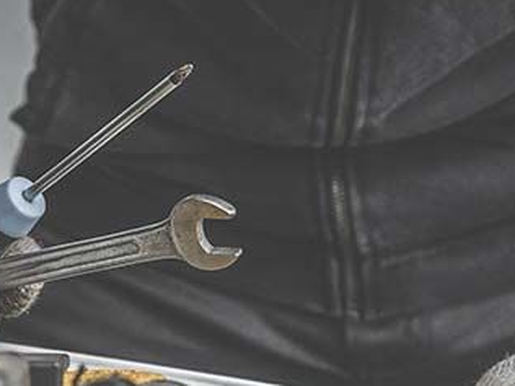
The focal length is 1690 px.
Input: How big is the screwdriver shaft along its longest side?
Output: 0.121 meters
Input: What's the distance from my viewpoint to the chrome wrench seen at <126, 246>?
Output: 0.913 meters
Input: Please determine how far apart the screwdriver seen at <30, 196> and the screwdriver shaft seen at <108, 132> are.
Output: 0.058 meters
